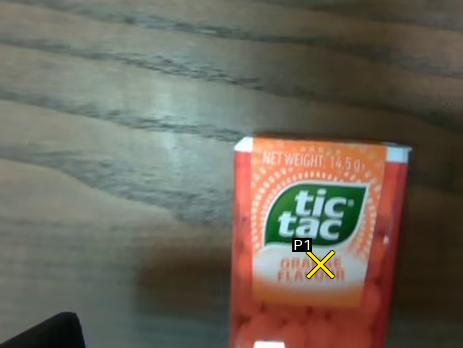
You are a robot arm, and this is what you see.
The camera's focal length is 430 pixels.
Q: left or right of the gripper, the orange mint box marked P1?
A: Right.
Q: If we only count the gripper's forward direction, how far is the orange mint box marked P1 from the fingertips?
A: 13 mm.
